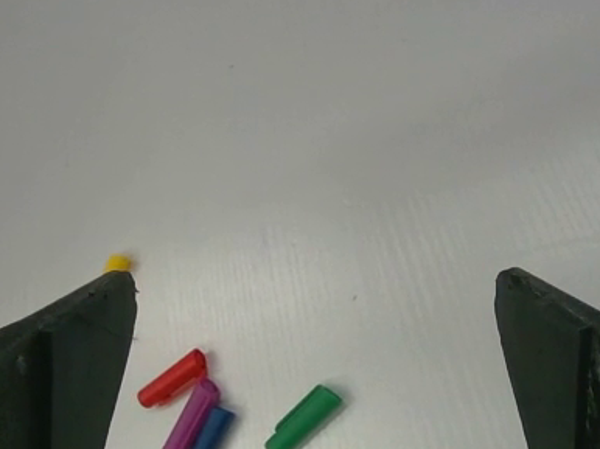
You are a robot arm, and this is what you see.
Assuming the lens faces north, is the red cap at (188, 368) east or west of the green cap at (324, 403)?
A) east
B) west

B

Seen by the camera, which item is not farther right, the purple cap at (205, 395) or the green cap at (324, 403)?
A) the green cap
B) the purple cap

B

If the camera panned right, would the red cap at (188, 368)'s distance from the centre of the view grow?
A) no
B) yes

B

